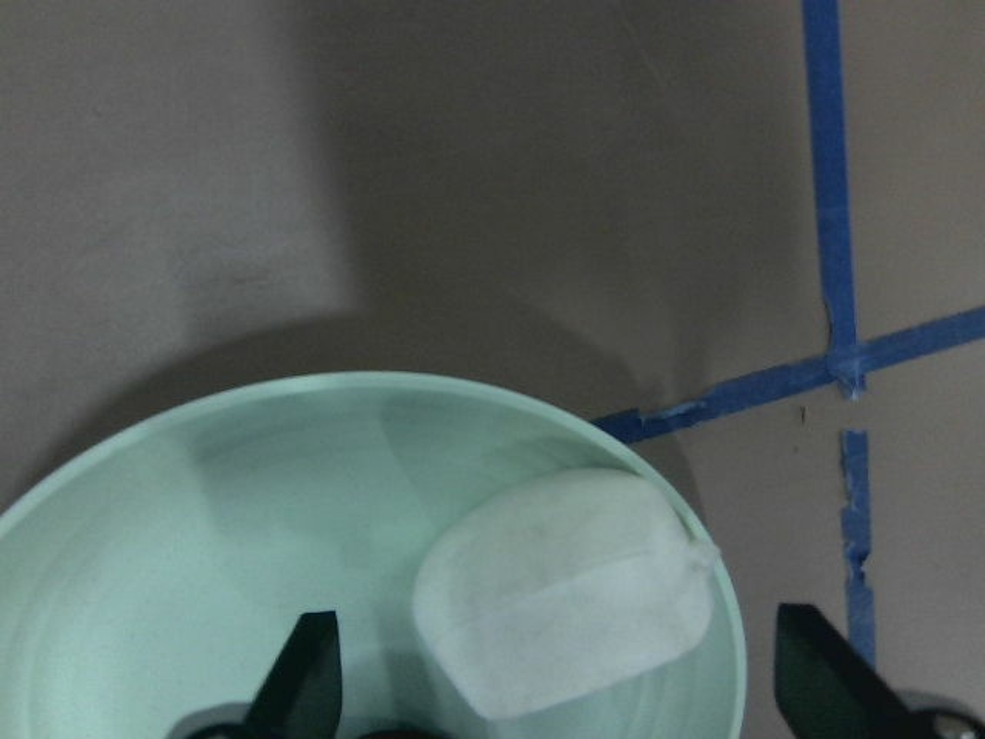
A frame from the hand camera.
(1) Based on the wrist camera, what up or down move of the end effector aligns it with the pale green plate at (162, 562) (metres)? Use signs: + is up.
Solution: +0.012
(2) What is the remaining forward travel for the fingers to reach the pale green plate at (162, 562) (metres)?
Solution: 0.008
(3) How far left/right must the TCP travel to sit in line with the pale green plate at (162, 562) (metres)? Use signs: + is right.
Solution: -0.091
